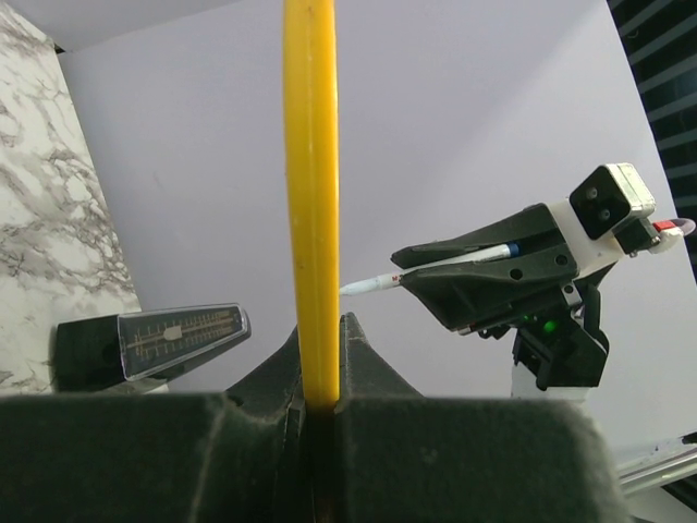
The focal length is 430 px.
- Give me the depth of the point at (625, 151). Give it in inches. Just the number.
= 30.9
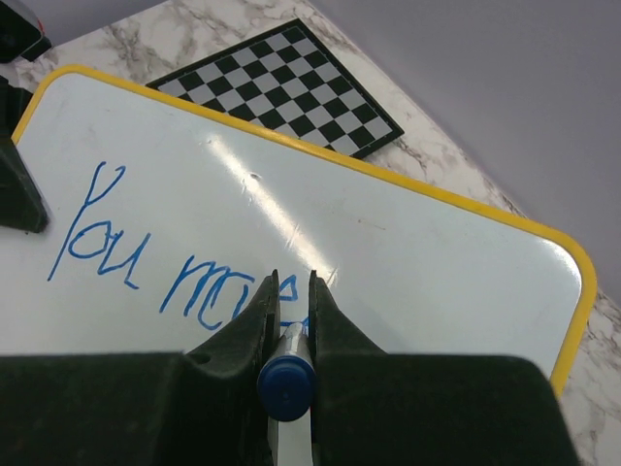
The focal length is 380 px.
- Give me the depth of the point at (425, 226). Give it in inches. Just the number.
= 7.7
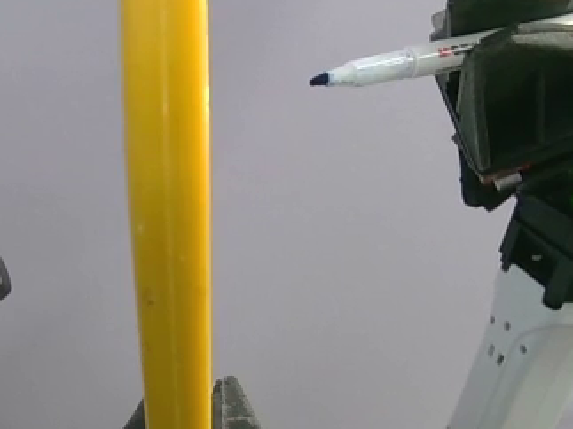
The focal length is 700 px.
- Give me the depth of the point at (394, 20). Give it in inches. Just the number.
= 29.8
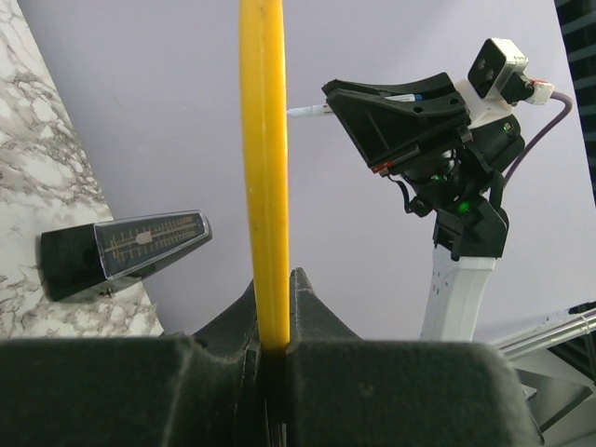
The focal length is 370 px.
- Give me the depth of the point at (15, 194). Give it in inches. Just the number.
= 17.8
